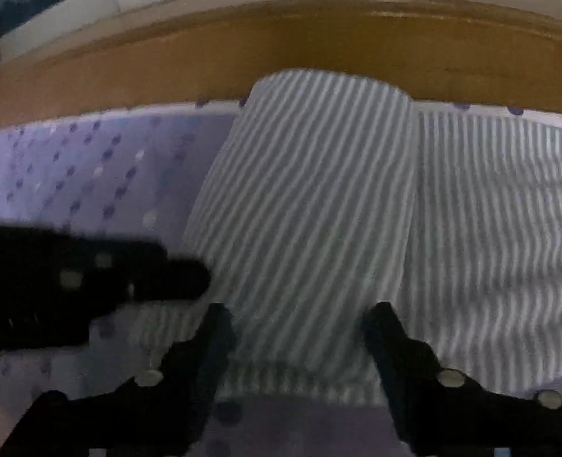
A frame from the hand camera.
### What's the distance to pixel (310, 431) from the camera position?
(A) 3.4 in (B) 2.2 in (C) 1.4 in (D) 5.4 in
D

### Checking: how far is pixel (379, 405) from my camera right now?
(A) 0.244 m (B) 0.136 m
B

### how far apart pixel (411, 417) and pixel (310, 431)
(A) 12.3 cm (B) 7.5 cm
B

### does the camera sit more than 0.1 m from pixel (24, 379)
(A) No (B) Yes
B

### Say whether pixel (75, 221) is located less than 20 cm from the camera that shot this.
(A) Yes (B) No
B

